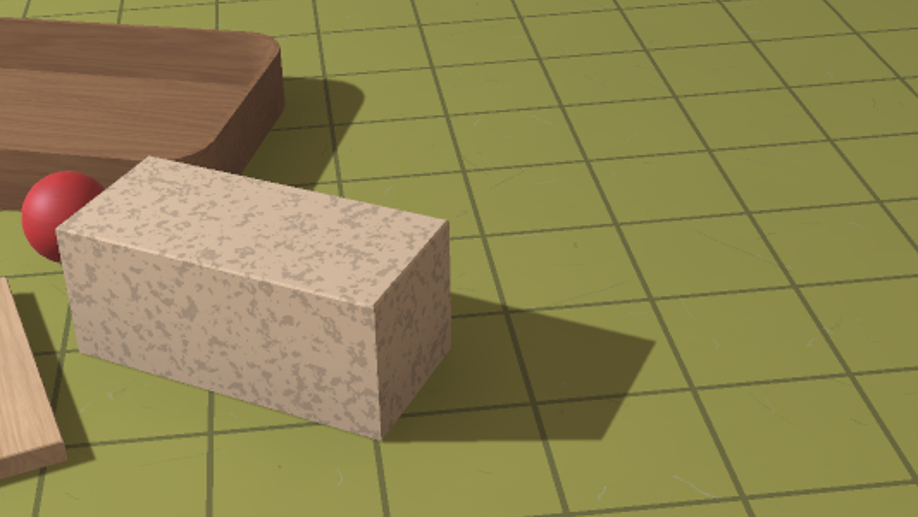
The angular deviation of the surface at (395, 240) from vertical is 90 degrees.
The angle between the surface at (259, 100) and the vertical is 0 degrees.
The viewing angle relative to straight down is 57 degrees.
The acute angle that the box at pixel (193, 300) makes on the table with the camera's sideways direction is 24 degrees.
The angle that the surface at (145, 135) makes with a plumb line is 90 degrees.
